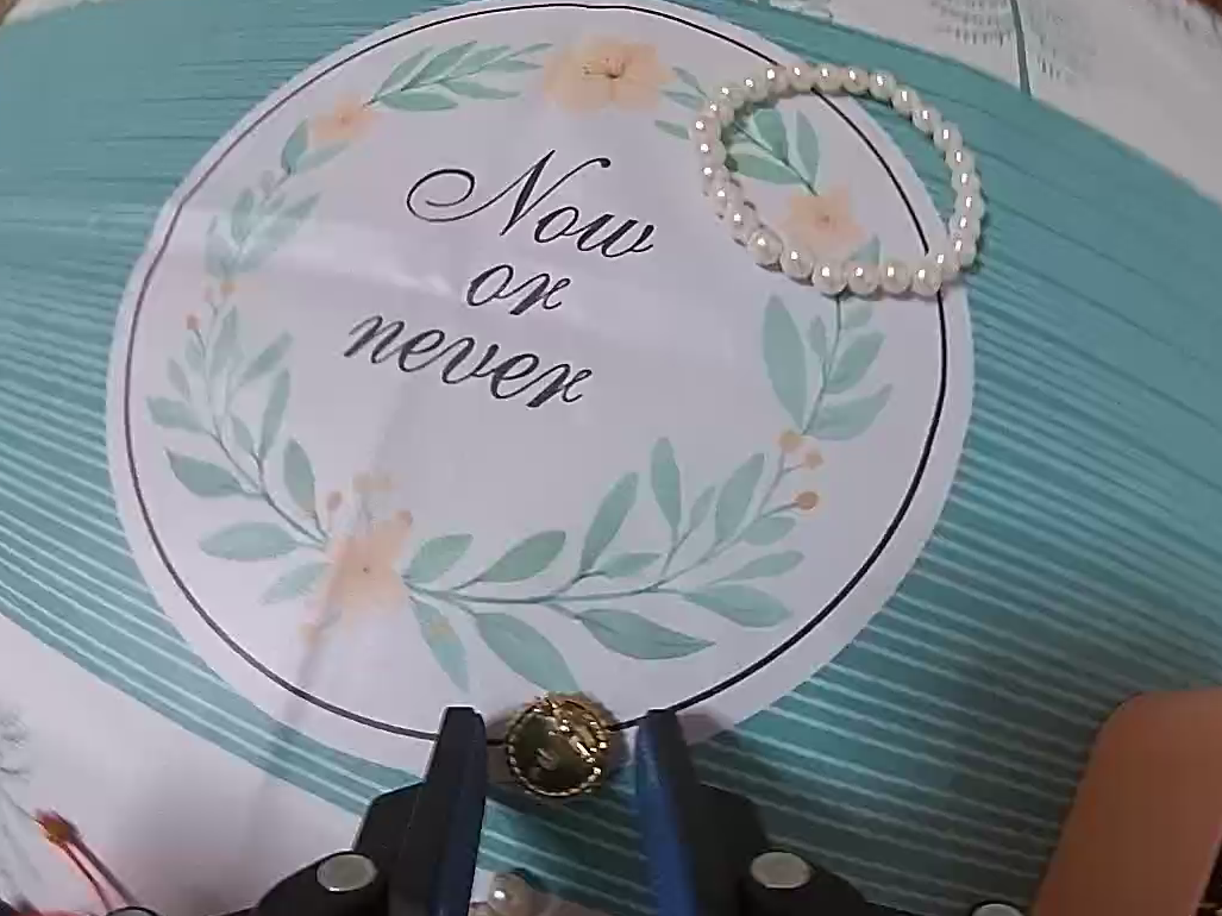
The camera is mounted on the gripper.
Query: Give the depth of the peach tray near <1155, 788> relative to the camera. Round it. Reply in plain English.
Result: Depth: 4 in.
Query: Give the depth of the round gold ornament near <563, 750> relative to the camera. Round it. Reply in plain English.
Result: Depth: 5 in.
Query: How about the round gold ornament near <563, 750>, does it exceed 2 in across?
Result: Nope
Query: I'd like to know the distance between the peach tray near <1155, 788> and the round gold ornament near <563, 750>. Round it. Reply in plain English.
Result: Approximately 4 in.
